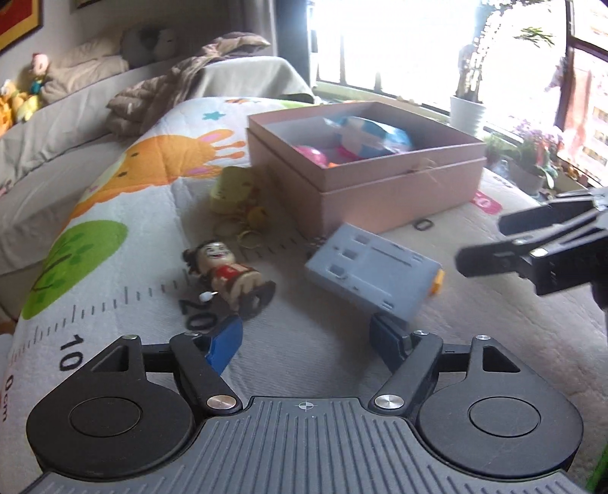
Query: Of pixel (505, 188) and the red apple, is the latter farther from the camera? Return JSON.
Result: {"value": null}
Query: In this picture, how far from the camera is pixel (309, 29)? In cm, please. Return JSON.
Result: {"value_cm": 112.4}
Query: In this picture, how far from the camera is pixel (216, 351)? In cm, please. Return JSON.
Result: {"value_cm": 10.4}
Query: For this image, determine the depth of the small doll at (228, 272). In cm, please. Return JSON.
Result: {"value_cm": 16.9}
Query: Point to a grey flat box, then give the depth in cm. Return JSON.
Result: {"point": [372, 266], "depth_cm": 17.3}
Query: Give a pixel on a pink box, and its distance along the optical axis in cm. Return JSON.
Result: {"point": [365, 167], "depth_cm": 18.8}
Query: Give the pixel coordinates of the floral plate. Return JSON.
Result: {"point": null}
